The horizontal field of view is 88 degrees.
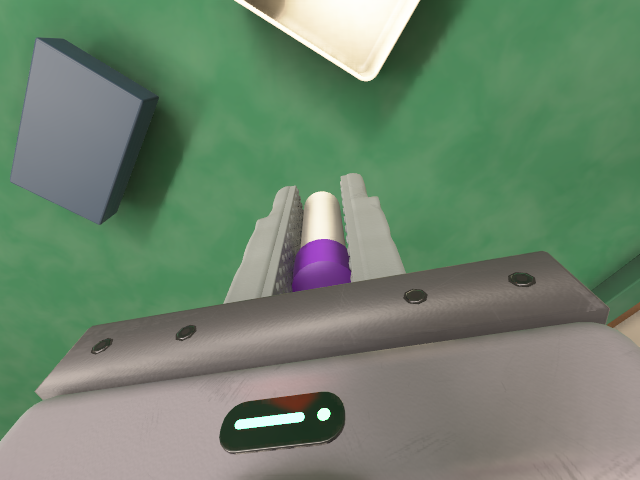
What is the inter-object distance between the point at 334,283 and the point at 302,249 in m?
0.02

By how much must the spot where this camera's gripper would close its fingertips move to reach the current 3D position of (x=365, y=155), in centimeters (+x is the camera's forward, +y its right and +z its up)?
(13.7, 4.2, 6.0)

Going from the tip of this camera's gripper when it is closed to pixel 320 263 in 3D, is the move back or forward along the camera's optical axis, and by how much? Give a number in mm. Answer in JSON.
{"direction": "back", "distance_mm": 67}

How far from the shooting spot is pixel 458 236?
363mm

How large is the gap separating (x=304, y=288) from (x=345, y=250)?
23mm

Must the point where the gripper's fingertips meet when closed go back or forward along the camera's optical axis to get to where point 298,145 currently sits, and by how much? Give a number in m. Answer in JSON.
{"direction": "forward", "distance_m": 0.133}

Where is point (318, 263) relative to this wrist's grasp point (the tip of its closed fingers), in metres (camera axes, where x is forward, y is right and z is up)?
(-0.067, -0.002, -0.030)

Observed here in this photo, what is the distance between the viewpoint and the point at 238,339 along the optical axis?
0.07 meters

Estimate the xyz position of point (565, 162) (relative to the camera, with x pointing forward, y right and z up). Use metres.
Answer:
(0.321, 0.237, 0.075)

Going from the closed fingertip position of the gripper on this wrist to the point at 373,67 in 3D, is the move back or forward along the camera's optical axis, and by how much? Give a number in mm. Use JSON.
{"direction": "forward", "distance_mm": 71}

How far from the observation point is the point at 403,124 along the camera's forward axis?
307 mm

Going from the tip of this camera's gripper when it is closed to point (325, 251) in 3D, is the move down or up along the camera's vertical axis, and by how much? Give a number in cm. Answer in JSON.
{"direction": "down", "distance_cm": 2.6}

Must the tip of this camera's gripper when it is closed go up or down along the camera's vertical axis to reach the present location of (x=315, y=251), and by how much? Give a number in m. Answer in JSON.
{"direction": "down", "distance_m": 0.026}

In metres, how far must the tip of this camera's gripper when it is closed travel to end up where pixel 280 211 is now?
0.04

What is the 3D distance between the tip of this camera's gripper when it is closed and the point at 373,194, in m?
0.17

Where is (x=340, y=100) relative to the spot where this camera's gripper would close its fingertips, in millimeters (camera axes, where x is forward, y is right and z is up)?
(113, 17, 103)

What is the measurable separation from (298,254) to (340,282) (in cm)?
2.2

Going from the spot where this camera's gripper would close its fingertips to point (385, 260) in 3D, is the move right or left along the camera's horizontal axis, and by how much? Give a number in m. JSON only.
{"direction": "right", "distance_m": 0.018}

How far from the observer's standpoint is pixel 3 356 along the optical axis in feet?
1.54

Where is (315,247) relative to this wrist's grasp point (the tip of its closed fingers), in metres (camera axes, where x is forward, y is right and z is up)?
(-0.058, -0.003, -0.025)
